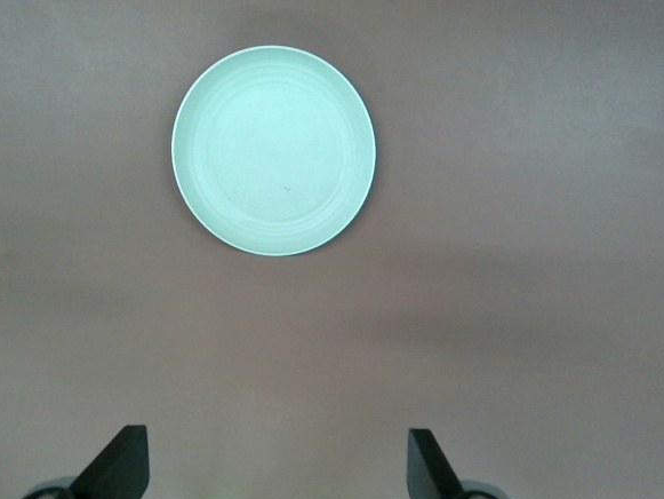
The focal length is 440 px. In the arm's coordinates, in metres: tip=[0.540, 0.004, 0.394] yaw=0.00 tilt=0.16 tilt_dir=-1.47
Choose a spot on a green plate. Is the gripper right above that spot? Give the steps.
Green plate: pixel (272, 150)
Spot straight below the gripper: (293, 239)
Error right in the image: about -0.022 m
Error up in the image: about 0.103 m
Image right, in the arm's axes = (cos(yaw), sin(yaw)) = (cos(0.00), sin(0.00)) = (1.000, 0.000)
Image up, in the arm's axes = (-sin(yaw), cos(yaw)) = (0.000, 1.000)
Move = error right * image right + error up * image up = -0.022 * (1.000, 0.000) + 0.103 * (0.000, 1.000) = (-0.022, 0.103) m
Target = tip + move = (0.540, 0.004) + (-0.022, 0.103) = (0.518, 0.107) m
Distance to move = sqrt((-0.022)^2 + 0.103^2) = 0.105 m
Lined up (within 0.02 m)? 0.105 >= 0.02, so no
